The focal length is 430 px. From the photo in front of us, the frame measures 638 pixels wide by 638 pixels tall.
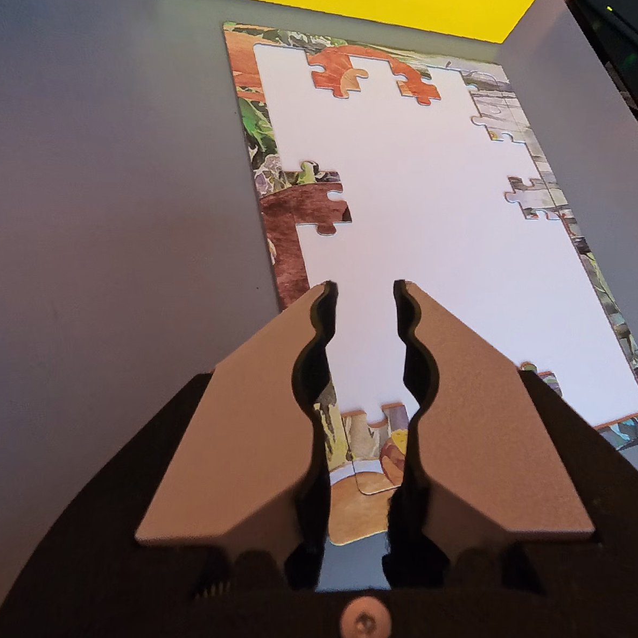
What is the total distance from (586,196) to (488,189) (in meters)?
0.088

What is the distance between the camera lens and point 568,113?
336mm

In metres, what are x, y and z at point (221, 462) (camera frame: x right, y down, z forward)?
(-0.016, 0.025, 0.077)

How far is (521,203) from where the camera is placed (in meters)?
0.279

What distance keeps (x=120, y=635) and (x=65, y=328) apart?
0.154m

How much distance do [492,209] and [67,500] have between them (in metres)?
0.264

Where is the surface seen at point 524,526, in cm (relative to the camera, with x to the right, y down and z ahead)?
(3.1, 3.1, 6.1)

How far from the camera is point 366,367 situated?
0.677 feet

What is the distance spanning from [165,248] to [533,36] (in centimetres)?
38.1

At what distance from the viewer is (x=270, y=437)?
8.1 centimetres

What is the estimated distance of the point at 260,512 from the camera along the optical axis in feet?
0.223

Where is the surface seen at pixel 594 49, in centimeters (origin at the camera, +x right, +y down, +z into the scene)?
(28.2, -27.4, 41.0)

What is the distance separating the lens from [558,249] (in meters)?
0.269

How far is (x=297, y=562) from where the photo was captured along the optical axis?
16.7cm

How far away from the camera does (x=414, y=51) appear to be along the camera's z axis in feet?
1.041

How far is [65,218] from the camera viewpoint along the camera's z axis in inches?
8.10

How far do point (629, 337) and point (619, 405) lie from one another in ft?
0.165
